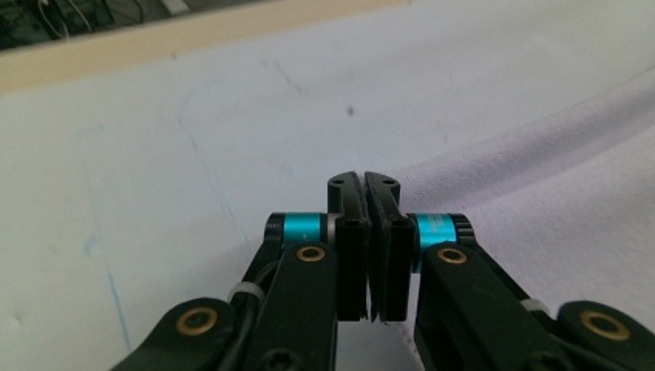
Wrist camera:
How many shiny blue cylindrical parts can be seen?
There are two shiny blue cylindrical parts.

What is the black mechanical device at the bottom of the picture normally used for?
It is normally used for gripping and picking up objects.

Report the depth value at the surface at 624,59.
The distance between the lens and the surface at 624,59 is 26.7 centimetres.

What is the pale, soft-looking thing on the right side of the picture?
A piece of pale fabric

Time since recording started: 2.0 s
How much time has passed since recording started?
2.0 s have passed since recording started.

